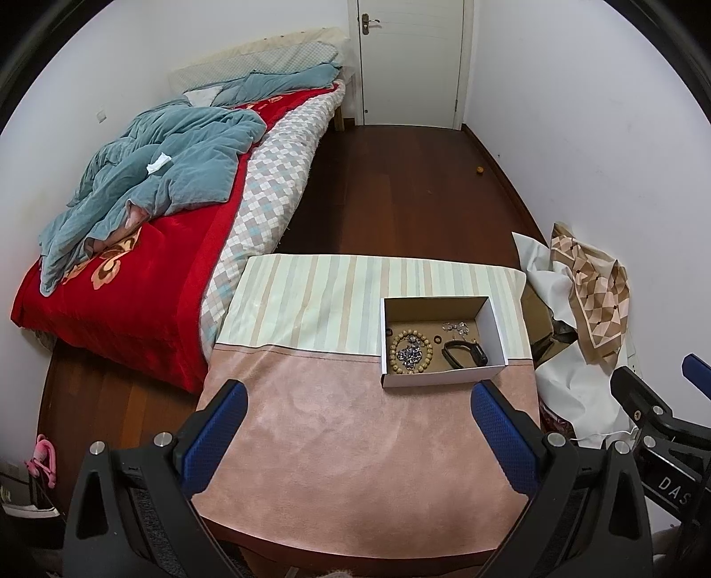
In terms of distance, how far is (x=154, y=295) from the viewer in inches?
17.80

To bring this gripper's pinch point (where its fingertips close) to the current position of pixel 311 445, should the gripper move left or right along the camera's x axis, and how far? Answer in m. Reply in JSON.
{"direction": "left", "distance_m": 0.067}

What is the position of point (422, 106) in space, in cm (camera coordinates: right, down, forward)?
(55.4, -165.3, 183.4)

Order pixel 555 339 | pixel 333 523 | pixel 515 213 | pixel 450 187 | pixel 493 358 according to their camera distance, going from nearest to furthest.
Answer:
pixel 333 523, pixel 493 358, pixel 555 339, pixel 515 213, pixel 450 187

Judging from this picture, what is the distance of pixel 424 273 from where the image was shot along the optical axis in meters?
0.525

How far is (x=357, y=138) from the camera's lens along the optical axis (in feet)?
6.082

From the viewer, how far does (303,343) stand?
1.481ft

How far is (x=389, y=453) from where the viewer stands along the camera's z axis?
0.350m

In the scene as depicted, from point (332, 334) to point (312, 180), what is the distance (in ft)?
4.363

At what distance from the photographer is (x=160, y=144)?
2.332 ft

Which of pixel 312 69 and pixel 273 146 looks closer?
pixel 273 146

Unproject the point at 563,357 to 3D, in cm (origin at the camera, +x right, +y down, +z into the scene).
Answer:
(66.1, 17.7, 67.9)

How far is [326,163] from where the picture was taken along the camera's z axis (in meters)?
1.626

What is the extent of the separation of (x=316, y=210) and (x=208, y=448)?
4.563 ft

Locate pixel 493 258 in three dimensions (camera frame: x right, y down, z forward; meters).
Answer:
(0.628, -0.202, 1.145)

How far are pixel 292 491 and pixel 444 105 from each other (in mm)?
2580

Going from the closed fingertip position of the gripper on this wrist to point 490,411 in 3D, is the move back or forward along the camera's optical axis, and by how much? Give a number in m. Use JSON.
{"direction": "back", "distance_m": 0.039}

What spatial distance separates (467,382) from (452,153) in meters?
1.864

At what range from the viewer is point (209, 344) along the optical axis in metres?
0.462

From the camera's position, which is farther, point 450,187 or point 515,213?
point 450,187

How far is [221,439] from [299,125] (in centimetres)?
119.7

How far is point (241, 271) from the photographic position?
54.2 centimetres

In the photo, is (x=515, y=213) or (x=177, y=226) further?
(x=515, y=213)

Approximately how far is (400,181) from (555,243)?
0.967 m

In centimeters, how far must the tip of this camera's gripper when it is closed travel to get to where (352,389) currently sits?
29.5

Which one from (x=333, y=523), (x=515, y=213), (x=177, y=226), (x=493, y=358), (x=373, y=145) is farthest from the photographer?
(x=373, y=145)

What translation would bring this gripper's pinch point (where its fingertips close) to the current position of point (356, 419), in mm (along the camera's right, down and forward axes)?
(-2, 140, 251)
